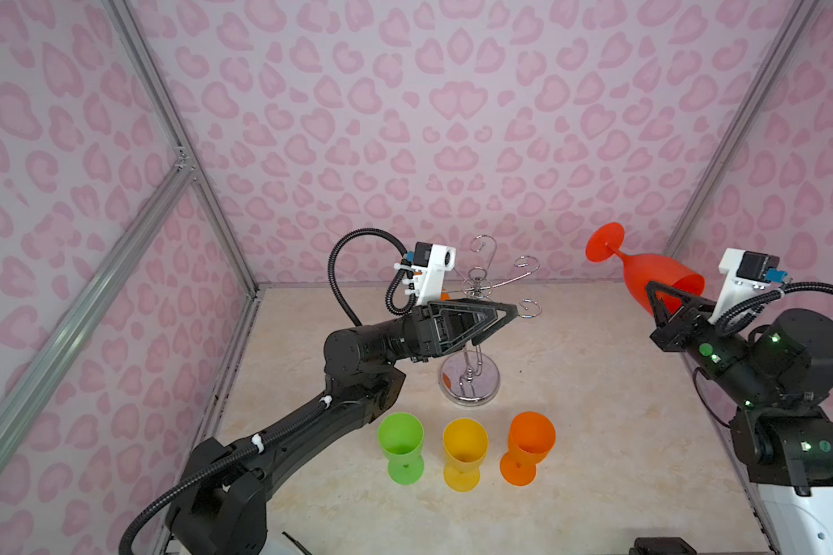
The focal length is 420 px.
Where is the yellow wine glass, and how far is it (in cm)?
(466, 442), 81.3 cm
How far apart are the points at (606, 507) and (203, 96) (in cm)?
115.7
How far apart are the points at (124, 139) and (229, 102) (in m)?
0.210
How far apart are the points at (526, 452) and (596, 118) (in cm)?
71.1
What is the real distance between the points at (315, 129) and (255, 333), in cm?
54.4
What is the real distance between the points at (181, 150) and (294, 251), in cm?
35.4
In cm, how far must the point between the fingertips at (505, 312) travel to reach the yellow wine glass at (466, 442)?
38.7
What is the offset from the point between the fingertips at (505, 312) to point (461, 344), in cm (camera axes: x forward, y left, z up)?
-2.4, 5.6, -3.7
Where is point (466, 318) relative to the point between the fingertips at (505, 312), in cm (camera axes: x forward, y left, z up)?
6.8, 4.2, -0.6
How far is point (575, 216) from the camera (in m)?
1.098
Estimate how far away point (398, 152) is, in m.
0.968
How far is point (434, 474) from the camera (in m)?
0.883
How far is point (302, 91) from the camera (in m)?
0.869
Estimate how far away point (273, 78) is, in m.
0.846
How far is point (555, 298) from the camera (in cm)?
122.7
